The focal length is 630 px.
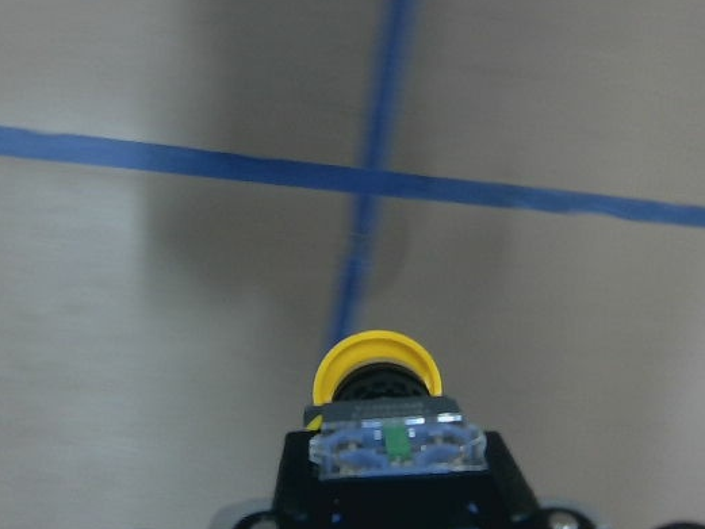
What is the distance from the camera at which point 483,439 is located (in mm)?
137

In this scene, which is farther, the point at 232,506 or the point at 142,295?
the point at 232,506

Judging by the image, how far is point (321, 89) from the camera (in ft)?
0.804

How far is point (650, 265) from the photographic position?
312 mm

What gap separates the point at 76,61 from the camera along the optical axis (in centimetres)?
21.9

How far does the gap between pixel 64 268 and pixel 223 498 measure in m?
0.122

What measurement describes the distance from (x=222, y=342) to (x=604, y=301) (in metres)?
0.184

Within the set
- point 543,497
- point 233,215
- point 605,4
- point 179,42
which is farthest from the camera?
point 543,497

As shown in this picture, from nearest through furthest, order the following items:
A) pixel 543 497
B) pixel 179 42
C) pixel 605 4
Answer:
pixel 179 42, pixel 605 4, pixel 543 497

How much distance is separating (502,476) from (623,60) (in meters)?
0.218

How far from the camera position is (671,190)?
304 mm

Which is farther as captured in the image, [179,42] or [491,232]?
[491,232]

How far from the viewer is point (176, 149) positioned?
0.773 feet

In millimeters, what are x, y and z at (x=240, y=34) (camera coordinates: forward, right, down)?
(231, -42, -86)

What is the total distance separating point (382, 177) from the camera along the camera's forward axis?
0.261 meters

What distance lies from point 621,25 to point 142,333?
0.243 metres

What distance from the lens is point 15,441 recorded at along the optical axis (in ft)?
0.807

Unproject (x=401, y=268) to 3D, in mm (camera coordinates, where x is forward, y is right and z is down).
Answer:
(274, 21, 2)

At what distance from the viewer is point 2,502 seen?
25.1cm

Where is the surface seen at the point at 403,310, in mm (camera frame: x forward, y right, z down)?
(280, 23, 20)

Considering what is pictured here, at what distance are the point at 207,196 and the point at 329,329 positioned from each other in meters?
0.077

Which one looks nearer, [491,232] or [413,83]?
[413,83]

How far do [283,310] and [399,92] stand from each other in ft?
0.335
